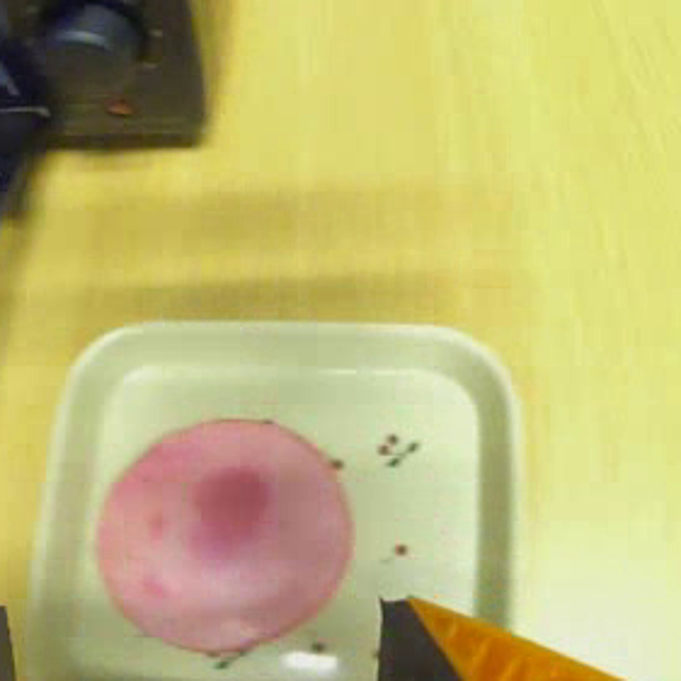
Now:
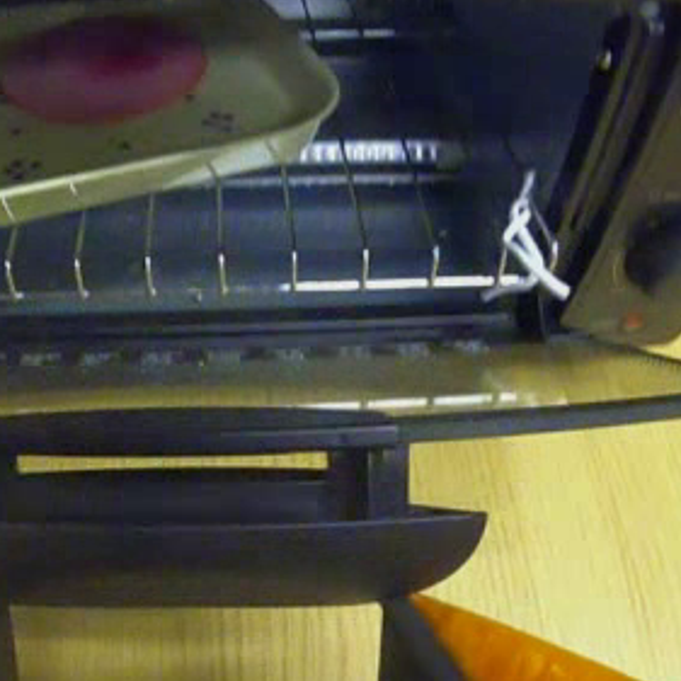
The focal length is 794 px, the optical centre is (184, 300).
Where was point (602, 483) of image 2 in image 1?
[57, 307]
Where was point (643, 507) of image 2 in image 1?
[85, 336]
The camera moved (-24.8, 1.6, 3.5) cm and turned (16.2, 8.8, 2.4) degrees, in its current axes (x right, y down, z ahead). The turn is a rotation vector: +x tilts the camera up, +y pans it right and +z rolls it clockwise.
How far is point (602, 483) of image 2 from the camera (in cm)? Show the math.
Match in image 1: (57, 307)
Lens distortion: too large to triangulate
Depth by eye ≈ 25.5 cm
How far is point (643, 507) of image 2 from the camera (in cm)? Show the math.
Match in image 1: (85, 336)
Lens distortion: too large to triangulate
Depth by eye ≈ 24.5 cm
